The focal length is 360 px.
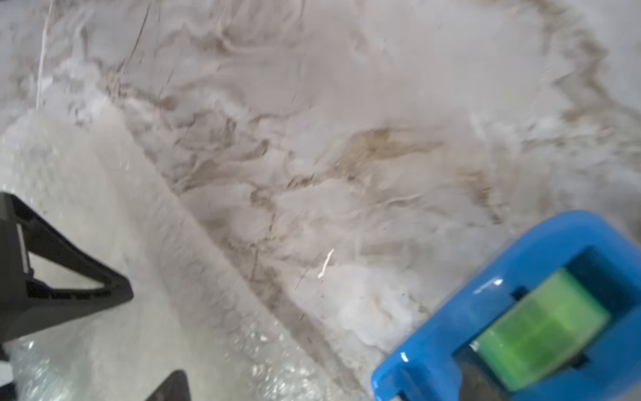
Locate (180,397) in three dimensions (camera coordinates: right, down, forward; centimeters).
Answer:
(-3.5, 4.5, 9.1)

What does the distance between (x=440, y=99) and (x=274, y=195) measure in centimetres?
11.9

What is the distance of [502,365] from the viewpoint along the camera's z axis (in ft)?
0.416

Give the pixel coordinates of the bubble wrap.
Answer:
(155, 311)

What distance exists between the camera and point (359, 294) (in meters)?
0.202

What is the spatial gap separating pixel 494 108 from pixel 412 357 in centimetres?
13.5

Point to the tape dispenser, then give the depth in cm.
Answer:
(606, 250), 12.6 cm

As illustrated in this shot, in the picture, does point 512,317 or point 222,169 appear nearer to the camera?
point 512,317

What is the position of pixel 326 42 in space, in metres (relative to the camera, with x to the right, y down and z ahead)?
(0.004, -0.107, 0.255)

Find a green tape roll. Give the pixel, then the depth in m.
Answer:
[538,326], 0.119 m

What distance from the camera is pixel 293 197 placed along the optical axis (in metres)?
0.232

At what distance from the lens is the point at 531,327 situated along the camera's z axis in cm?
12.0

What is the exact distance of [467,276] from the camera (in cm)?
18.5

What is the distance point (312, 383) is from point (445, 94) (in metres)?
0.174

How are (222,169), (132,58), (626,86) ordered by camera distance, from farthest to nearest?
(132,58), (222,169), (626,86)

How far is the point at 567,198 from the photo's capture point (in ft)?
0.581

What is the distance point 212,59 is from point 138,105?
0.254 ft

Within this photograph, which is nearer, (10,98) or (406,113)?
(406,113)

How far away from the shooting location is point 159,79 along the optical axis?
309 mm

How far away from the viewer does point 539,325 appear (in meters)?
0.119
